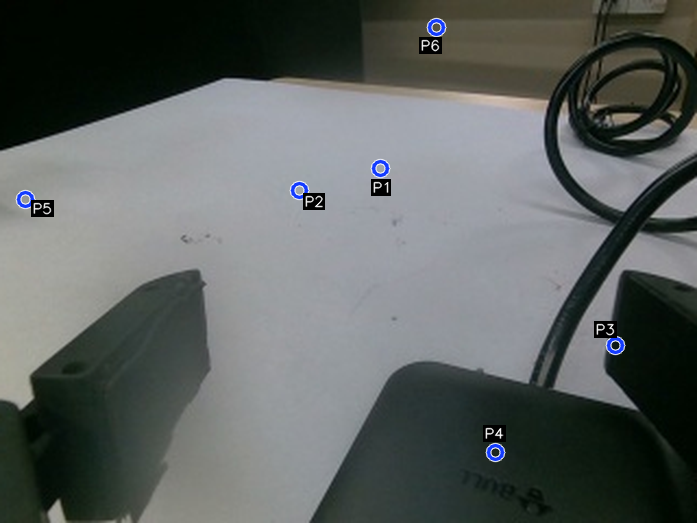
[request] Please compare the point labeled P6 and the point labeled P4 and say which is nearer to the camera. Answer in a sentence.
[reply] The point labeled P6 and the point labeled P4 differ in depth, and the closer of them is the point labeled P4.
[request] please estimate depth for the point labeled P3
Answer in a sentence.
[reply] From the lens, the point labeled P3 is about 92mm away.
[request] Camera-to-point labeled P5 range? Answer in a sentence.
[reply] In camera coordinates, the point labeled P5 has a depth of 384mm.
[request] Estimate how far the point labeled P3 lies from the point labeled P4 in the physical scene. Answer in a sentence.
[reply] The estimated distance from the point labeled P3 to the point labeled P4 is 32mm.
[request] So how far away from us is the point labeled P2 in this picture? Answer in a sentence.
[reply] The distance from the camera to the point labeled P2 comes out to 335mm.
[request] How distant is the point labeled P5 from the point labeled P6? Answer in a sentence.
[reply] The Euclidean distance from the point labeled P6 to the point labeled P5 measures 1439mm.
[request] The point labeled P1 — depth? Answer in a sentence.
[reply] From the lens, the point labeled P1 is about 350mm away.
